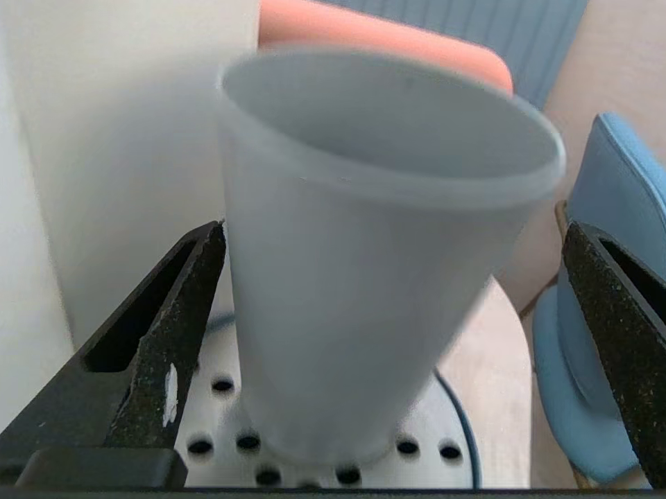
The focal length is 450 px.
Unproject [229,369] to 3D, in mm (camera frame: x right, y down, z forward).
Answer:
(-41, 48, 178)

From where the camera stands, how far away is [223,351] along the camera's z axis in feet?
0.60

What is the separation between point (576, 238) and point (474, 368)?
6.45 inches

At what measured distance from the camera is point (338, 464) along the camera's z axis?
153 mm

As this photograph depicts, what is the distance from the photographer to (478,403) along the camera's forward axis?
0.800 feet

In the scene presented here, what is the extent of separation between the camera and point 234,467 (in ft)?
0.48

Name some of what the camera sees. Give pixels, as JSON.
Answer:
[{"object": "cup", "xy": [358, 277]}]

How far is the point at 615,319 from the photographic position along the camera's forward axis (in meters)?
0.10

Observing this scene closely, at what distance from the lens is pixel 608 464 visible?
0.60 meters

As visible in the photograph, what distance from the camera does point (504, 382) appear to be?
25.9 centimetres

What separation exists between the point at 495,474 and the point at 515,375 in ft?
0.24

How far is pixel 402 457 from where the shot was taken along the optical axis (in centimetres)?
15.9

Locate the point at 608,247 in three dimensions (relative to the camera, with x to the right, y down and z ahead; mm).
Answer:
(72, 0, 114)
